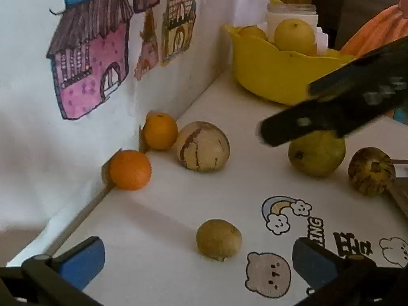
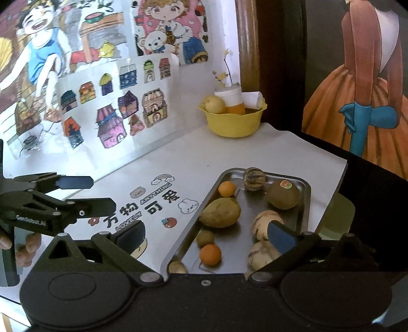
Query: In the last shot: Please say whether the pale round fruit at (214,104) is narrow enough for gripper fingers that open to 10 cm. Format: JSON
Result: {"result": true}
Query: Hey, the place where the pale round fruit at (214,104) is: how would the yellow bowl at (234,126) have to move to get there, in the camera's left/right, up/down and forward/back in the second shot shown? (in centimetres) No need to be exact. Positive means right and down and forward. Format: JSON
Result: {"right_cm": -6, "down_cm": -5, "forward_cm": -4}
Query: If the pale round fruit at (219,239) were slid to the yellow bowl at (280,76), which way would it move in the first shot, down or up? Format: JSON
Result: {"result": "up"}
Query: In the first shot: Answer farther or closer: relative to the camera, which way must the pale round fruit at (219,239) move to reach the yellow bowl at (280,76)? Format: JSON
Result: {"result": "farther"}
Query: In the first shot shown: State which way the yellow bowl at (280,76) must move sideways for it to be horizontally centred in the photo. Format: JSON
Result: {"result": "left"}
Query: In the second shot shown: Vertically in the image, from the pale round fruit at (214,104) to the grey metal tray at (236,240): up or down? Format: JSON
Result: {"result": "down"}
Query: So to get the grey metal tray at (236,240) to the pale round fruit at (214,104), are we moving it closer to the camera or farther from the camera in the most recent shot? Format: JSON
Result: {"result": "farther"}
